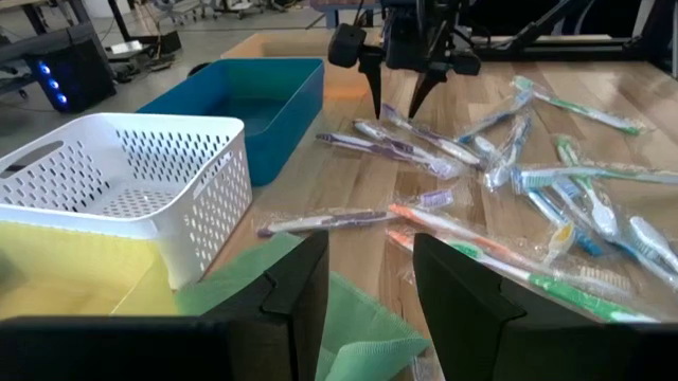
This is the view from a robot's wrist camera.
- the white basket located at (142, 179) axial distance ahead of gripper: 276 mm
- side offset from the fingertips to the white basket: 240 mm to the left
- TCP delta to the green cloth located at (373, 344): 8 mm to the right, 92 mm down, 57 mm forward
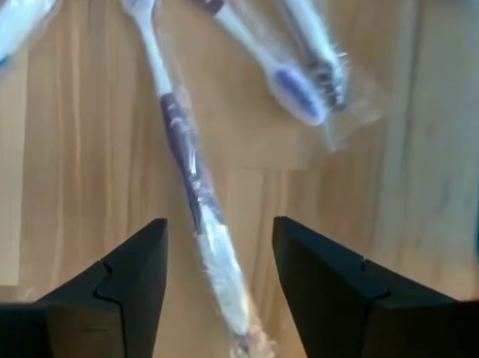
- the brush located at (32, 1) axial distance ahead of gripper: 51 mm
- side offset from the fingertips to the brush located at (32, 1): 74 mm to the left
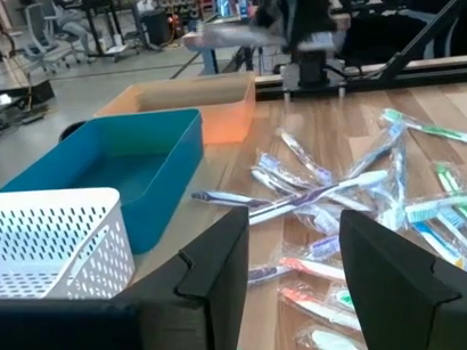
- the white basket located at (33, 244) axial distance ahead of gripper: 226 mm
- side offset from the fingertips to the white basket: 244 mm to the left
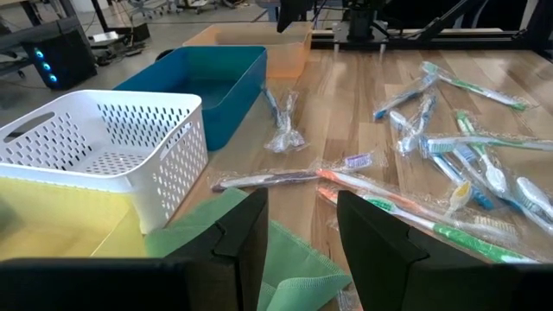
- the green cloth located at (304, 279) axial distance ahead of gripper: 58 mm
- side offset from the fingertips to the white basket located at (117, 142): 238 mm to the left
